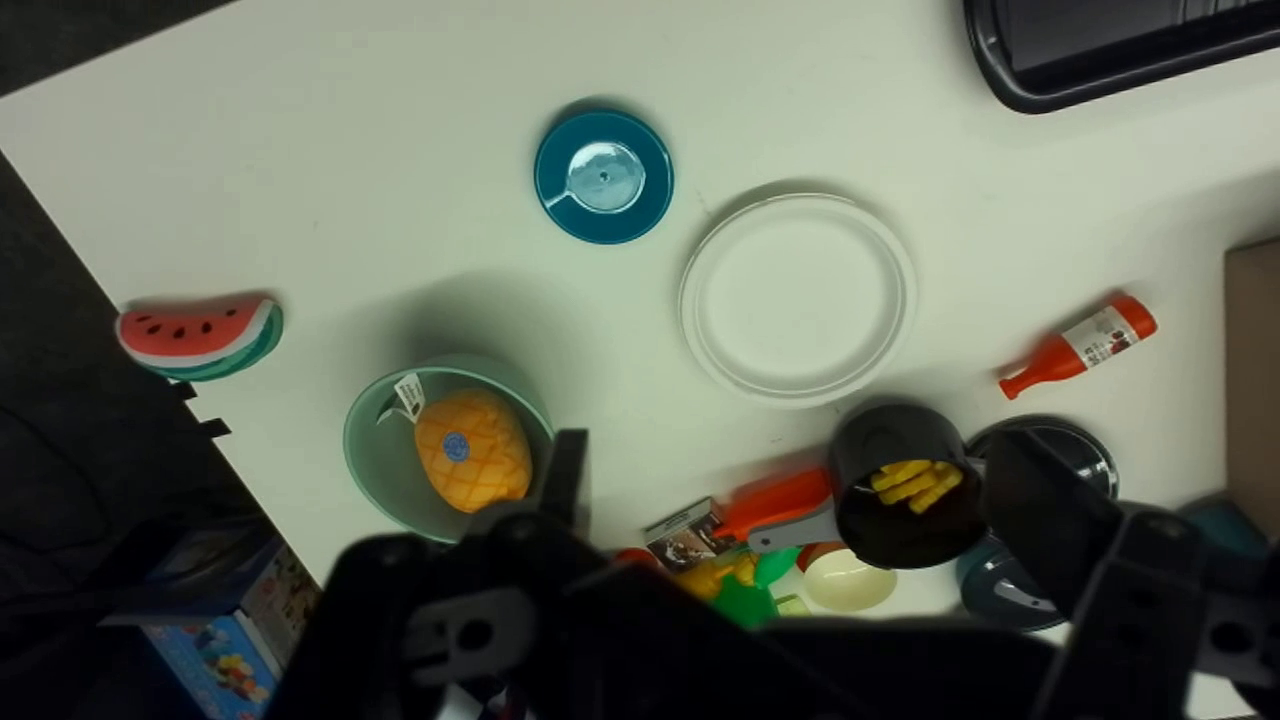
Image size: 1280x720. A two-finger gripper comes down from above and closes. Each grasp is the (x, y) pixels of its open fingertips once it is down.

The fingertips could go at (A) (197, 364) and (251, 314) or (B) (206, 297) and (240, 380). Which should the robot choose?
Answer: B

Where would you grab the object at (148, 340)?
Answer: [[189, 291], [235, 386]]

